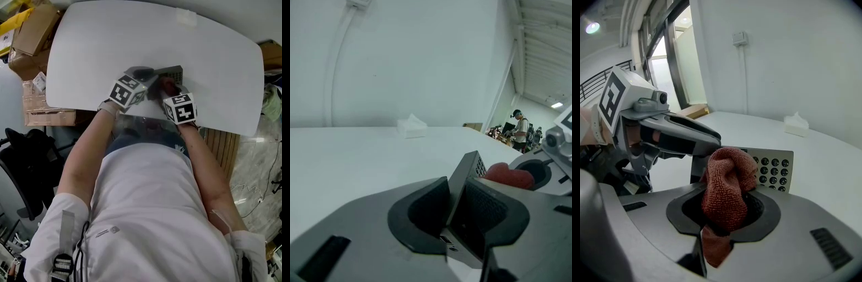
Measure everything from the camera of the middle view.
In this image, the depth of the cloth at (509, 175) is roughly 0.092 metres.
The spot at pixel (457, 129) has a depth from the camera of 0.664 metres.
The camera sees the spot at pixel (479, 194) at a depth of 0.083 metres.
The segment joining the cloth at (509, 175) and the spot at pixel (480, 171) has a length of 0.076 metres.
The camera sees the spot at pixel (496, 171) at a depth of 0.103 metres.
